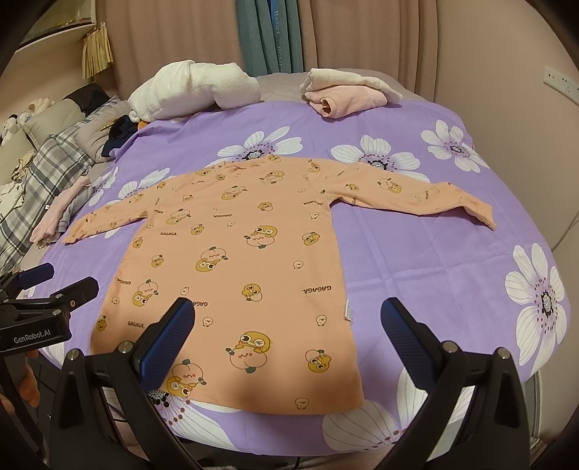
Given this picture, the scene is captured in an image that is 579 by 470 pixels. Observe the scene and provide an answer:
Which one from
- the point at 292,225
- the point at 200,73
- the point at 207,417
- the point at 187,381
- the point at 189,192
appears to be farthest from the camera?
the point at 200,73

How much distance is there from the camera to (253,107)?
0.608 meters

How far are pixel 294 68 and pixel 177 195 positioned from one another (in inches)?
46.43

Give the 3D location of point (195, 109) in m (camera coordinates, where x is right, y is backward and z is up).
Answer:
(-0.318, -0.608, 0.428)

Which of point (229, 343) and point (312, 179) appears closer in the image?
point (229, 343)

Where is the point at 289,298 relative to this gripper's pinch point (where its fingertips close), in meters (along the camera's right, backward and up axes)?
(-0.002, -0.123, -0.036)

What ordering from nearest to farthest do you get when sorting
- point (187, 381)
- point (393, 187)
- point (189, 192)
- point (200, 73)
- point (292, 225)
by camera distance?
point (187, 381)
point (292, 225)
point (393, 187)
point (189, 192)
point (200, 73)

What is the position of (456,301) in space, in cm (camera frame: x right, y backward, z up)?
(21.7, -22.1, -8.4)

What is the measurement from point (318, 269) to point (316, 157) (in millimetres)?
302

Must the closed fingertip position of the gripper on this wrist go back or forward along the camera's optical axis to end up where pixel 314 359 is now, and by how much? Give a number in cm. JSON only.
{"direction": "forward", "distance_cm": 7.2}

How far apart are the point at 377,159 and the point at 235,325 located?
439mm

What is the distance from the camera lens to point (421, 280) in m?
0.251

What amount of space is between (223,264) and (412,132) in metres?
0.611

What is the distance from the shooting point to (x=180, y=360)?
202 millimetres

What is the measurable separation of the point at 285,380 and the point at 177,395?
0.400 feet

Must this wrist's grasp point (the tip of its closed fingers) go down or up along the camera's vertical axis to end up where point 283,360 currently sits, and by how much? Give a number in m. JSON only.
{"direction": "down", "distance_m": 0.091}

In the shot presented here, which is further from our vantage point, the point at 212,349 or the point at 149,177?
the point at 149,177

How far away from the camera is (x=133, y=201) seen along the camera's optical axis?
44.5cm

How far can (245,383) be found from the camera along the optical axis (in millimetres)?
187

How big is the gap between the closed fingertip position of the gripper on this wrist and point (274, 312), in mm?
125

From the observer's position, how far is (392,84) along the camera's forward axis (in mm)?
844

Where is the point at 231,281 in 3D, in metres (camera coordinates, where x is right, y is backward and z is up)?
(-0.076, -0.275, -0.057)

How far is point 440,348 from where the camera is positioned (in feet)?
0.203

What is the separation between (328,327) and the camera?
0.223 meters

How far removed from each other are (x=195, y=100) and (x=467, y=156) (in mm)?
849

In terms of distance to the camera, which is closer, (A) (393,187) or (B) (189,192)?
(A) (393,187)

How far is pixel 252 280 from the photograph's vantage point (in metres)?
0.274
